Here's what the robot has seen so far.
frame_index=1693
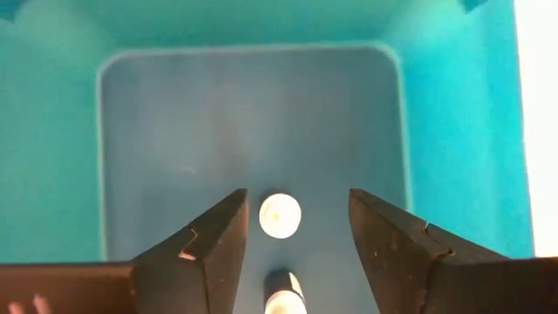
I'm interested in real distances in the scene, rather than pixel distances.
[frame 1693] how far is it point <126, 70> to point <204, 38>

4.6 cm

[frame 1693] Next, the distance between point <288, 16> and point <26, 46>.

10.8 cm

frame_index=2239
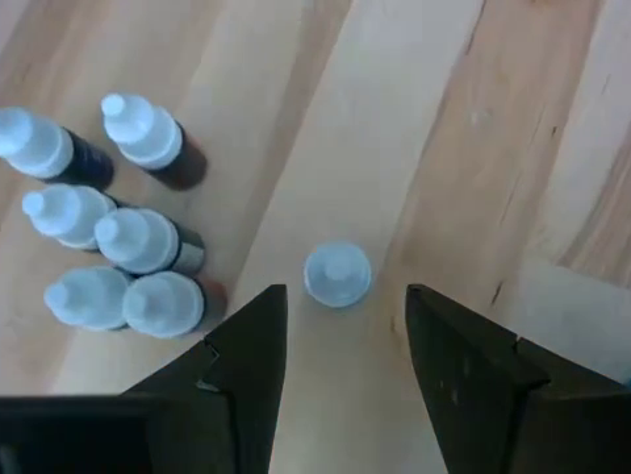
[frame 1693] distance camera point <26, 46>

11.0 cm

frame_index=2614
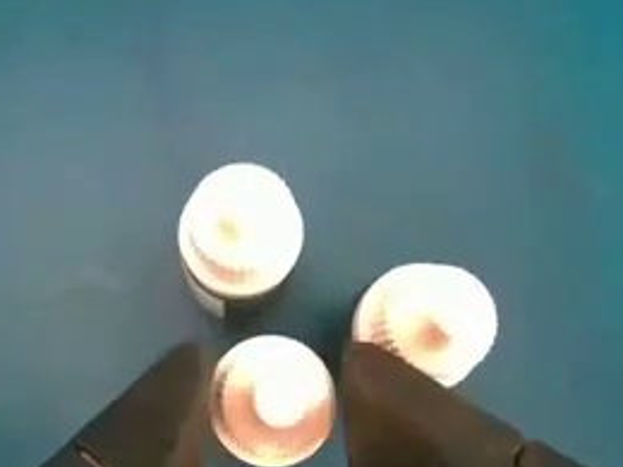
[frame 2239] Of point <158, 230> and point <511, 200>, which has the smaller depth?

point <158, 230>

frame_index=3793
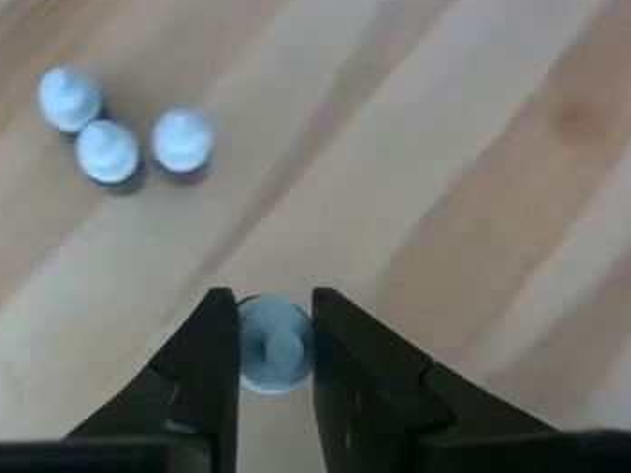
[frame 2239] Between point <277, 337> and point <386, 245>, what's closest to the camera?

point <277, 337>

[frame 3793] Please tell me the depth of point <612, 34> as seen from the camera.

24.5 cm

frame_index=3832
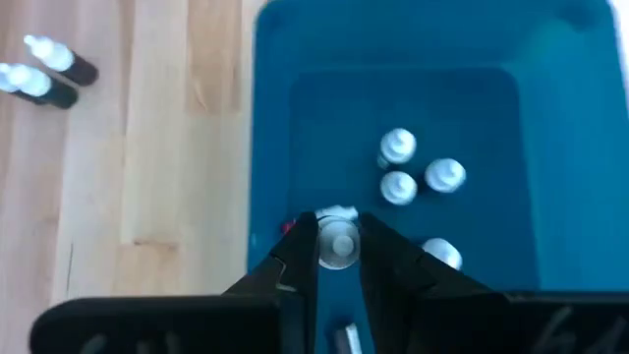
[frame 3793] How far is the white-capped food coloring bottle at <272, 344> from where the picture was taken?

10.3 cm

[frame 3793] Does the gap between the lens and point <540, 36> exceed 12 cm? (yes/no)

yes

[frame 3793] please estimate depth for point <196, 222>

20.5 cm

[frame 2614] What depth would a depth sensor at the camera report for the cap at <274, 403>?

9.8 cm

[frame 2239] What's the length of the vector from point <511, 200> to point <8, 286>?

17.8 cm

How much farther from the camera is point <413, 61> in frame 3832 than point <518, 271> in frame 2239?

8.4 cm

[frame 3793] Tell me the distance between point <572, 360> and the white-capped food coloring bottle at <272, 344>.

16.0 cm

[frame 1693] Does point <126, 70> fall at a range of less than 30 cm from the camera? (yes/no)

yes

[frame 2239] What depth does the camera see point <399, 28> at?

15.9 cm

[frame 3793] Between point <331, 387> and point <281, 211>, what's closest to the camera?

point <331, 387>

